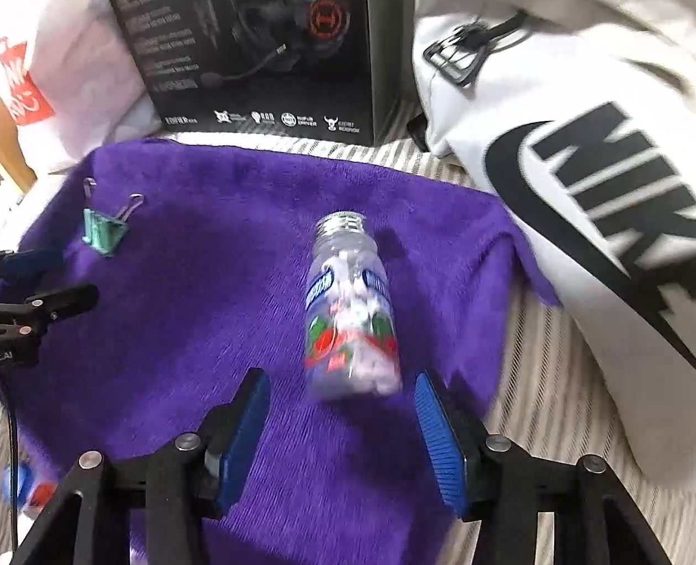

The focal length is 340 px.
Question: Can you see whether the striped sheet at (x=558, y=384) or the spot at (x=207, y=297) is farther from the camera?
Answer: The spot at (x=207, y=297)

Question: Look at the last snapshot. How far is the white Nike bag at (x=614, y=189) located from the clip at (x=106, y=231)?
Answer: 10.9in

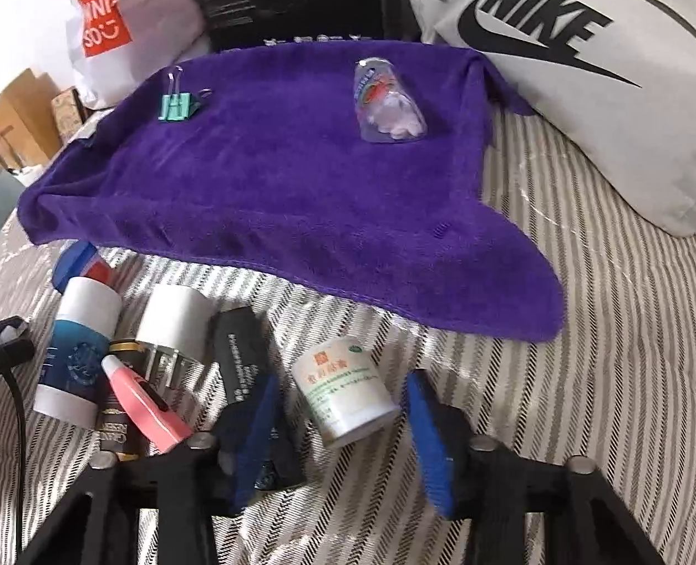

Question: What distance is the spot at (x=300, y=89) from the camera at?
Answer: 9.9in

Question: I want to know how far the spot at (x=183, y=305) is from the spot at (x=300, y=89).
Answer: 8.3in

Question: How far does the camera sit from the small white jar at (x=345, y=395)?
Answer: 4.0in

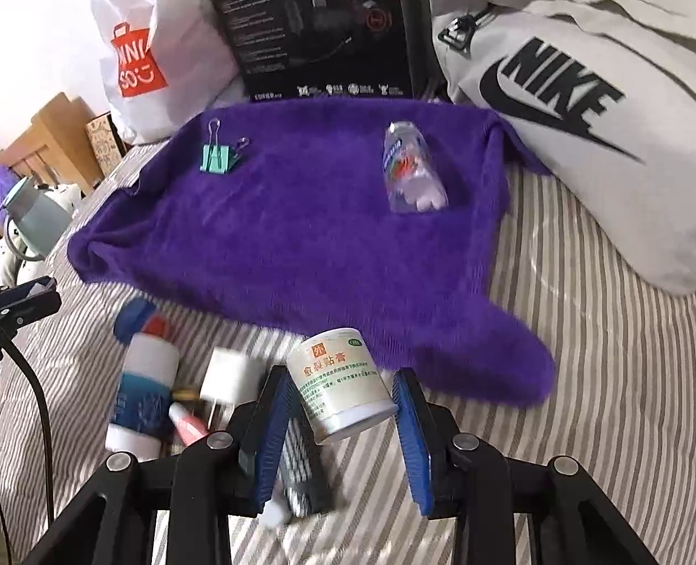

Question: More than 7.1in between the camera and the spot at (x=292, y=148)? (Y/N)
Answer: Y

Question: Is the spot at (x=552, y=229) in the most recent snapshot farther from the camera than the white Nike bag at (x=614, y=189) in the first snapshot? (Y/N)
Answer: Y

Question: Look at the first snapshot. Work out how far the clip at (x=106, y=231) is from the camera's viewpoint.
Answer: 7.5in

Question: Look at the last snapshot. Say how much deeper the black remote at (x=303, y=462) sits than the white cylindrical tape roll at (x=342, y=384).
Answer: 1.7in

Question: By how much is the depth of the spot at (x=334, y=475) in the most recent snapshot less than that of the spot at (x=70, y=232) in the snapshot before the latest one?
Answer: 2.1in

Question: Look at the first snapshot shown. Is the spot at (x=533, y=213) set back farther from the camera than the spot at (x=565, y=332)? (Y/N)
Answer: N

